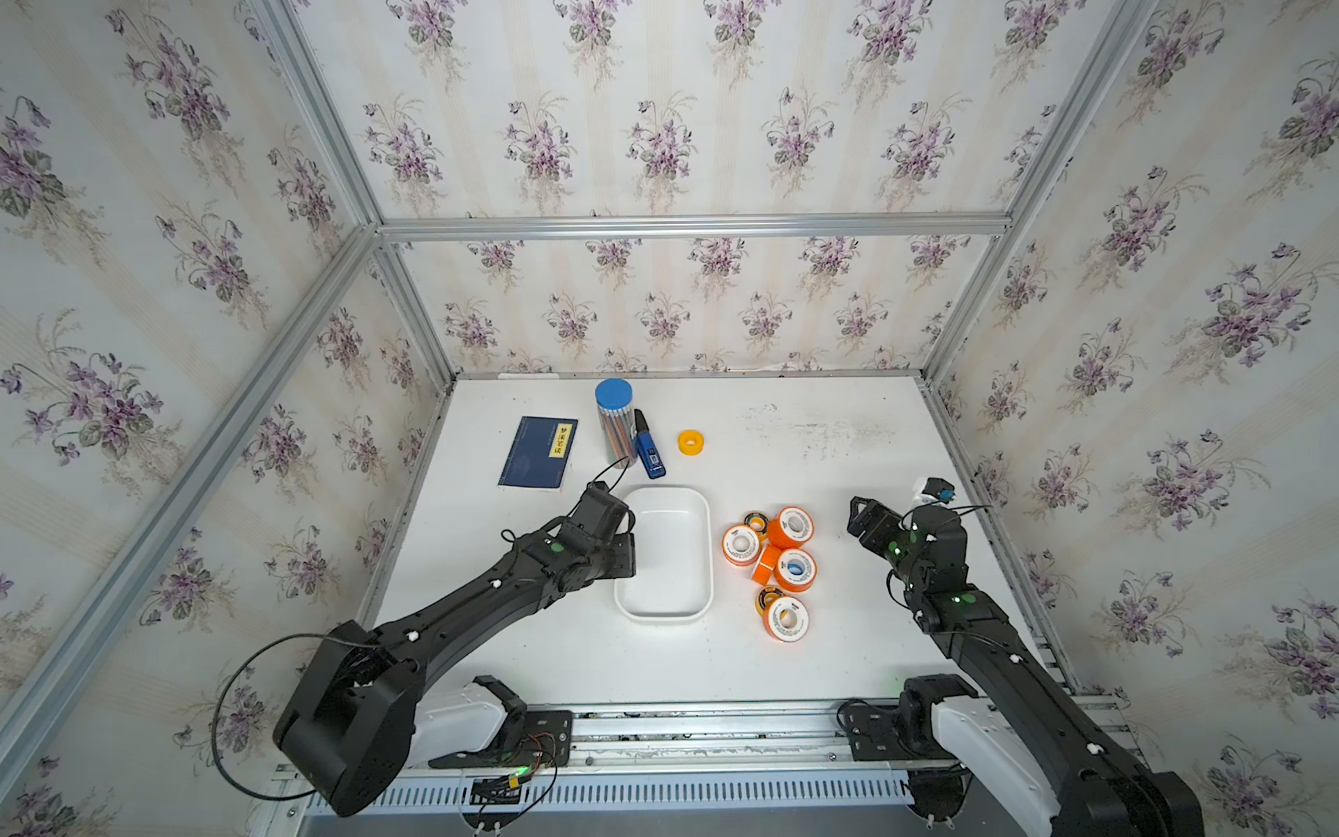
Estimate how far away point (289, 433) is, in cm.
77.2
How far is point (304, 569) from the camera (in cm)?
79.8
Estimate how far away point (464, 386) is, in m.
1.248
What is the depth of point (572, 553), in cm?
61.5
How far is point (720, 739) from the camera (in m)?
0.761
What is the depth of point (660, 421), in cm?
114.3
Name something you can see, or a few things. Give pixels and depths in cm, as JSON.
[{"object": "dark blue book", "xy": [542, 446], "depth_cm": 108.7}, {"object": "blue stapler", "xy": [651, 460], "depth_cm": 103.0}, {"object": "blue-lidded pencil tube", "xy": [615, 396], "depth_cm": 93.6}, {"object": "yellow tape roll", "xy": [690, 443], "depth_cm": 110.0}]
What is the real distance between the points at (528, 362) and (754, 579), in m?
0.741
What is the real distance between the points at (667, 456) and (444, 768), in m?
0.635
